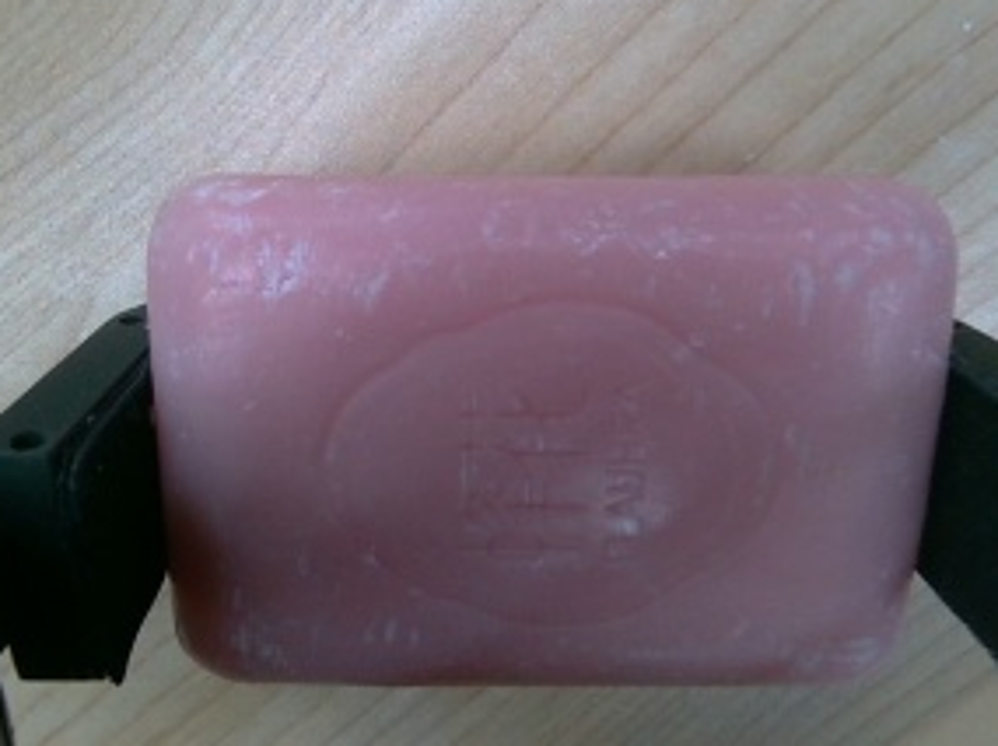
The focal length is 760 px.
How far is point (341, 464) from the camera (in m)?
0.07
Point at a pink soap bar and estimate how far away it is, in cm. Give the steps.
Location: (551, 401)
Edges: (159, 430), (933, 430)
Size in pixels = 933 - 159 = 774 px
Actual size ≈ 7.2 cm
Distance from the camera = focal length * actual size / size in pixels = 760 * 7.2 / 774 = 7.1 cm
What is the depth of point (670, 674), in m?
0.07
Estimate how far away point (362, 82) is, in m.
0.09
